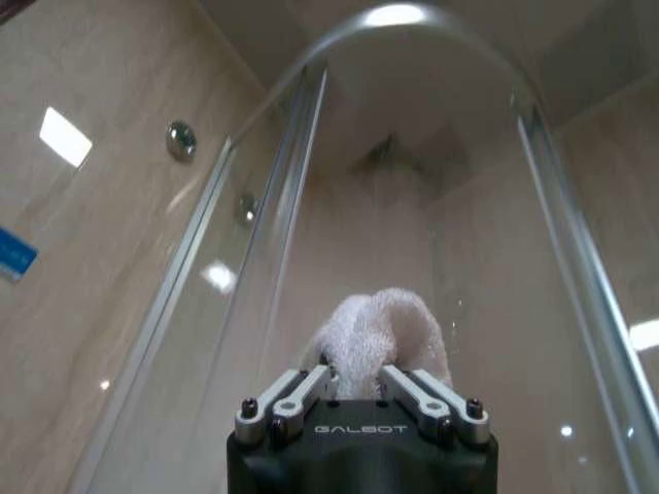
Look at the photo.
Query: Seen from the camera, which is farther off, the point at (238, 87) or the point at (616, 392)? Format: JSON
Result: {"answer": "point at (238, 87)"}
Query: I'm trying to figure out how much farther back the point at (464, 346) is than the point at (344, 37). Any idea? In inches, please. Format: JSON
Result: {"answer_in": 7.9}
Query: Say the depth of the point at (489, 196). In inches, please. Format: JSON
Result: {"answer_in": 53.3}
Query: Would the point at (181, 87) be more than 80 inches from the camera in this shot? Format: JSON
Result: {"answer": false}
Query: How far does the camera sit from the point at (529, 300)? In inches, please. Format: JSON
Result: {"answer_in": 41.1}
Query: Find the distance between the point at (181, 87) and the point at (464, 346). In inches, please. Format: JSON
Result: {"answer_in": 44.9}
